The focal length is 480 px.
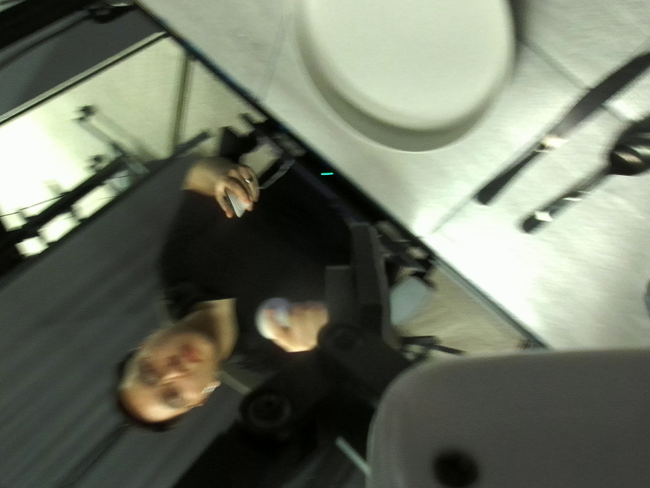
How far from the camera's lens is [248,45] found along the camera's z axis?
644 mm

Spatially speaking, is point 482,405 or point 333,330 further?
point 333,330

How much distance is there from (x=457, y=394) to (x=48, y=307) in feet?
3.693

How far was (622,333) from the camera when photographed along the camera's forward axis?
0.591m

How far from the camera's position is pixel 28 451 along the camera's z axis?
960 millimetres

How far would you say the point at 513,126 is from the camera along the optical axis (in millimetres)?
493

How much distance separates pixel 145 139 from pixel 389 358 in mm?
2763

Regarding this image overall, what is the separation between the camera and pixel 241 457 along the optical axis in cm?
9.2

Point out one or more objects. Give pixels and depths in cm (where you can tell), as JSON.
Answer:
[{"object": "knife", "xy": [579, 114], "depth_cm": 44.5}, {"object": "person", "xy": [200, 244]}]

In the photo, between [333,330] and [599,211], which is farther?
[599,211]

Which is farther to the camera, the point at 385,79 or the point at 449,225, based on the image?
the point at 449,225

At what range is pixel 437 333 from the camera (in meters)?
2.558

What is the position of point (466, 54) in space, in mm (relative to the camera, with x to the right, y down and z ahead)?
(136, -182, 470)

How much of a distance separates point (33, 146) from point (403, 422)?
130.76 inches

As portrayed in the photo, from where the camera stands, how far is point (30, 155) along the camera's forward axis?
2827 millimetres

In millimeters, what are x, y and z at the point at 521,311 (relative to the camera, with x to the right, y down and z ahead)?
(270, 92, 676)

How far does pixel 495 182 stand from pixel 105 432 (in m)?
0.920

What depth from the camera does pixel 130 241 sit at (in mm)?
1123
